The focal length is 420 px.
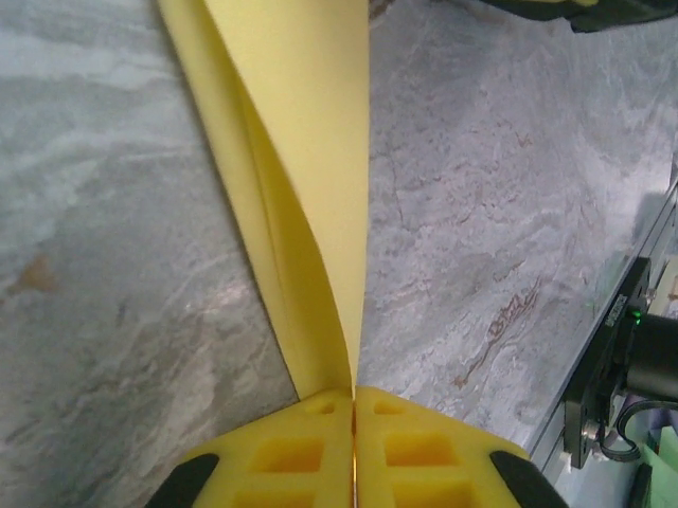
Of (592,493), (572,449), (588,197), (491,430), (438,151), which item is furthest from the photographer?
(592,493)

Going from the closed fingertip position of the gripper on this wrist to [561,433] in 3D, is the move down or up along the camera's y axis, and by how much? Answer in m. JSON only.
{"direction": "down", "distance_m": 0.079}

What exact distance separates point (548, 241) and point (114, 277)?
0.591 ft

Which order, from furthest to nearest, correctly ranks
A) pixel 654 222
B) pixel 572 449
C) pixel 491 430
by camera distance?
pixel 654 222
pixel 572 449
pixel 491 430

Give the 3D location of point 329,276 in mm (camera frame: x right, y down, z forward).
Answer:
(-3, 4, 82)

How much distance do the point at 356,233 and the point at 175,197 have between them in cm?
3.7

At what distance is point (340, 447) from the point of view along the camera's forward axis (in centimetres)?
6.6

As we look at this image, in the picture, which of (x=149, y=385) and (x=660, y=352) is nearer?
(x=149, y=385)

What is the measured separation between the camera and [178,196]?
6.2 centimetres

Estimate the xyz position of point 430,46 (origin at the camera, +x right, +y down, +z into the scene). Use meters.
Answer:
(0.022, -0.052, 0.103)

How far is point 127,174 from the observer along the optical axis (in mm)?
57

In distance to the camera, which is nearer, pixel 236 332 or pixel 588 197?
pixel 236 332

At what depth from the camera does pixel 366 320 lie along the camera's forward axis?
0.100 m

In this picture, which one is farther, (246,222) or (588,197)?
(588,197)

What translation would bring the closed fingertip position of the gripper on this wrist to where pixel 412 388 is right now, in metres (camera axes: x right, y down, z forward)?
(0.018, 0.004, 0.027)

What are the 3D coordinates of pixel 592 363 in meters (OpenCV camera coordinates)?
(0.160, 0.070, 0.265)

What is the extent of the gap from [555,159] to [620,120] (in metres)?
0.114

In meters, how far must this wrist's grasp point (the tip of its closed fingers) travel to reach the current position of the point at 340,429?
0.022

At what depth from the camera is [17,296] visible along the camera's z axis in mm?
50

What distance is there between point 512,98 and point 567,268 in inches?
4.42

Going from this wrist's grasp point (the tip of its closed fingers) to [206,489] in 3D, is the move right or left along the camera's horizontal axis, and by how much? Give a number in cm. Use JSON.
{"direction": "left", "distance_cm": 2.0}

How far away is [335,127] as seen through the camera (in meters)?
0.079

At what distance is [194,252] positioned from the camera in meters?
0.066

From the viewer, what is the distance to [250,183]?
69 mm

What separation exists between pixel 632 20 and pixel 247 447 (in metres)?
0.108

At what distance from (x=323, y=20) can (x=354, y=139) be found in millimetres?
22

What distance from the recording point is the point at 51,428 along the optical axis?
2.15 inches
